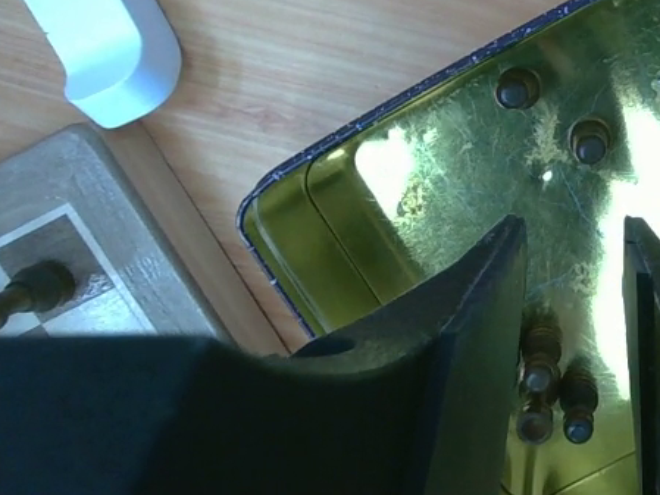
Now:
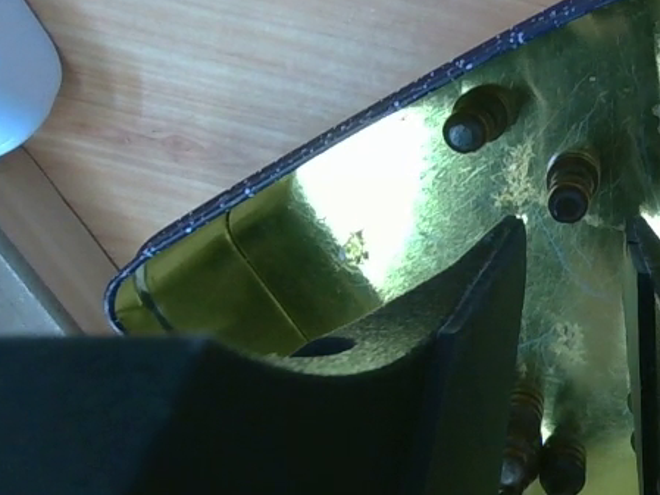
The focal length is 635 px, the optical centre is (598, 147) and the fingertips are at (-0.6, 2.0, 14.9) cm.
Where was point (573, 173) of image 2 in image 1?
[593, 128]
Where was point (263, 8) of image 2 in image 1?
[347, 7]
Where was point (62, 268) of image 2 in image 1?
[170, 217]
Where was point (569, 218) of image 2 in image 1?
[592, 160]
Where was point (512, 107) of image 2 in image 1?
[542, 82]
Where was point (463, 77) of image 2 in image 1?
[505, 54]
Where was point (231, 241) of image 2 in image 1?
[306, 194]
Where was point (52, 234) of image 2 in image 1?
[162, 190]
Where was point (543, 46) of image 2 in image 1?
[567, 31]
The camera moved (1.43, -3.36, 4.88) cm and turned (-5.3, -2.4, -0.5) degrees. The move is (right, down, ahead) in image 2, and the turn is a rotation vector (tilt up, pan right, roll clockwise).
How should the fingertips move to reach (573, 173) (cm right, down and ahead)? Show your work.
Match in image 1: (593, 128)
Lens distortion: small
Corrected for the turn = (593, 128) rotated by (5.3, 2.4, 0.5) degrees = (620, 69)
Disparity in y = 69 - 173 = -104 px
Pixels from centre = 69 - 147 = -78 px
Depth = (focal length * move down - pixels from centre * move ahead) / disparity = (635 * (-3.36) - (-78) * 4.88) / (-104) = (-2133.6 - (-380.64)) / (-104) = -1752.96 / (-104) = 16.9 cm
Right of the camera = (x - centre x) * depth / focal length = (573 - 598) * 16.9 / 635 = -0.7 cm
Down from the camera = (y - centre y) * depth / focal length = (173 - 147) * 16.9 / 635 = 0.7 cm
Offset = (right, down, depth) - fingertips = (-0.7, 0.7, 16.9) - (-0.6, 2.0, 14.9) = (-0.1, -1.3, 2.0) cm
Is that point where the fingertips would close? no
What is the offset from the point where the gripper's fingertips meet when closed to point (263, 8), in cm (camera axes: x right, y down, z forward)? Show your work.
Match in image 1: (347, 7)
Lens distortion: small
Corrected for the turn = (347, 7) rotated by (5.3, 2.4, 0.5) degrees = (373, -55)
Disparity in x = 373 - 263 = 110 px
Pixels from centre = 373 - 598 = -225 px
Depth = (focal length * move right - pixels from centre * move ahead) / disparity = (635 * 1.43 - (-225) * 4.88) / 110 = (908.05 - (-1098)) / 110 = 2006.05 / 110 = 18.2 cm
Right of the camera = (x - centre x) * depth / focal length = (263 - 598) * 18.2 / 635 = -9.6 cm
Down from the camera = (y - centre y) * depth / focal length = (8 - 147) * 18.2 / 635 = -4.0 cm
Offset = (right, down, depth) - fingertips = (-9.6, -4.0, 18.2) - (-0.6, 2.0, 14.9) = (-9.0, -6.0, 3.3) cm
Is that point where the fingertips would close? no
